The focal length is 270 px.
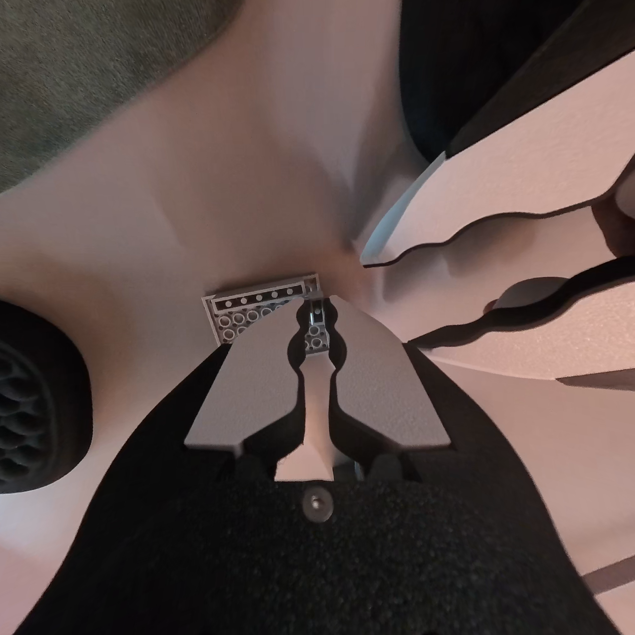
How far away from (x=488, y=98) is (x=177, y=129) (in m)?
0.135

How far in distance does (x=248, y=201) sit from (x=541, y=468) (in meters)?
0.292

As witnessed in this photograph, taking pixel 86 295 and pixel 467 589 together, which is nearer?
pixel 467 589

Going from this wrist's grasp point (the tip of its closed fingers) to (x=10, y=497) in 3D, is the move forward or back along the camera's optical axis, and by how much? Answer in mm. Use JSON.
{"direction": "forward", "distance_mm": 43}

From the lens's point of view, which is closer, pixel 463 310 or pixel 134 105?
pixel 134 105

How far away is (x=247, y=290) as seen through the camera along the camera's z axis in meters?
0.143

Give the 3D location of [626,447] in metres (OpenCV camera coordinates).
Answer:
(0.249, 0.105, 0.214)

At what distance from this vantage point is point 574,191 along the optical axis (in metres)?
0.068

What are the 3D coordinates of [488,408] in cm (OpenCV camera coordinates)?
(12.3, 6.5, 19.1)

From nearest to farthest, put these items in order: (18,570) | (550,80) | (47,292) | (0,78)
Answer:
(550,80) → (0,78) → (47,292) → (18,570)

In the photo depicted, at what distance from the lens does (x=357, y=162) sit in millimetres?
132

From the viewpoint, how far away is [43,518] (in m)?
0.196

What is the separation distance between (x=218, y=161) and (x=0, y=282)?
0.131m

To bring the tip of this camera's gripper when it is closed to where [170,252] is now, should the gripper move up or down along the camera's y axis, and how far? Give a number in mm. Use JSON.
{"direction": "up", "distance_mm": 25}

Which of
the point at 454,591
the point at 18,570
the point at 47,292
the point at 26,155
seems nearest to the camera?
the point at 454,591

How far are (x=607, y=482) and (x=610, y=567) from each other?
0.442ft

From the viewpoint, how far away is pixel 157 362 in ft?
0.527

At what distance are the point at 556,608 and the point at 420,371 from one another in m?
0.052

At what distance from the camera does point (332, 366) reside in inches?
6.71

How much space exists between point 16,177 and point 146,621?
17.9cm

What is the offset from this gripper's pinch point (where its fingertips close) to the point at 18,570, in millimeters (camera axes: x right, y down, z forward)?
(-238, 210, 68)

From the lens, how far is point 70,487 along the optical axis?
7.39 inches

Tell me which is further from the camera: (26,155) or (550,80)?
(26,155)

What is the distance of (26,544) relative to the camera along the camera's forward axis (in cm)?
20.4

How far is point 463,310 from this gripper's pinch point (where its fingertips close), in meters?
0.091

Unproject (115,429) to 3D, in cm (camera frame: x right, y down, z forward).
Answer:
(-13.2, 7.4, 17.5)

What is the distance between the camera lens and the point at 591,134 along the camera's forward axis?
6.2 cm
